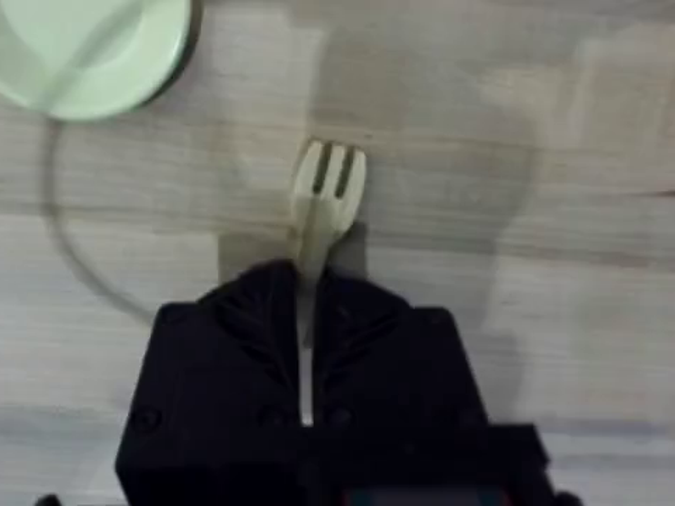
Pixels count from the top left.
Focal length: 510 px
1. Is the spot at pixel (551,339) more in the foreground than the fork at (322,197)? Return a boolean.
false
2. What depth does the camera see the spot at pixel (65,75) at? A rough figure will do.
About 16 cm.
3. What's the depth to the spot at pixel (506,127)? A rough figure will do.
Close to 19 cm.
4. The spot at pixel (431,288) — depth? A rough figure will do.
Close to 22 cm.
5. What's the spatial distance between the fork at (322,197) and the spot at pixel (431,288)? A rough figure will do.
Estimated: 6 cm.
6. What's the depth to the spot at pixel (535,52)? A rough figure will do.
Depth: 18 cm.
